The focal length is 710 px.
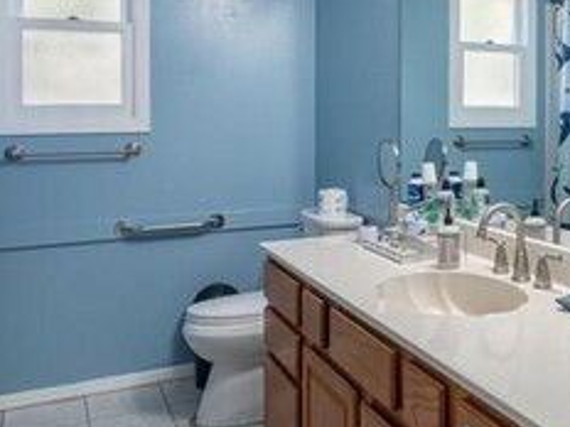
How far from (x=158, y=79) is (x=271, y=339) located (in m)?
1.50

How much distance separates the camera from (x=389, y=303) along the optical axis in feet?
6.12

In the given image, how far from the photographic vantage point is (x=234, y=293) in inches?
139

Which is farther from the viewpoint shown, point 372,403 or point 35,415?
point 35,415

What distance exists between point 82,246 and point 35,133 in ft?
1.72

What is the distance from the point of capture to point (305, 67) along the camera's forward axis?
3.58 metres

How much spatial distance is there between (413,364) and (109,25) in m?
2.42

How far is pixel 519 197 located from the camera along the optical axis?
2087mm

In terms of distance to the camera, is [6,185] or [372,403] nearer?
[372,403]

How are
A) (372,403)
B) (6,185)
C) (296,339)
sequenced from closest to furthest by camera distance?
(372,403), (296,339), (6,185)

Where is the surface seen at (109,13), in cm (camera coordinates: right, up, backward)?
(-75, 91, -336)

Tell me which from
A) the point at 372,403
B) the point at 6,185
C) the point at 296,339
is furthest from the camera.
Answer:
the point at 6,185

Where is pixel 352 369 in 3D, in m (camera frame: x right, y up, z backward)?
(0.18, -0.36, -1.77)

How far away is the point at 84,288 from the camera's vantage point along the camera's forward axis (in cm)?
349

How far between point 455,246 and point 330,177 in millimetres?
1418

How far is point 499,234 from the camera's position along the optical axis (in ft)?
6.95

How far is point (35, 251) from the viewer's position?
342cm

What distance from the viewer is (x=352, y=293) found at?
186 cm

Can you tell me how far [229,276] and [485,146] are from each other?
172cm

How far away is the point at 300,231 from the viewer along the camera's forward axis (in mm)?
3654

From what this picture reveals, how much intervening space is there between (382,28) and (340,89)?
1.73 feet

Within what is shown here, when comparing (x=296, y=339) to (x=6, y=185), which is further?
(x=6, y=185)

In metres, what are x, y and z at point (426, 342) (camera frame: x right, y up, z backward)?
(0.29, -0.25, -1.43)
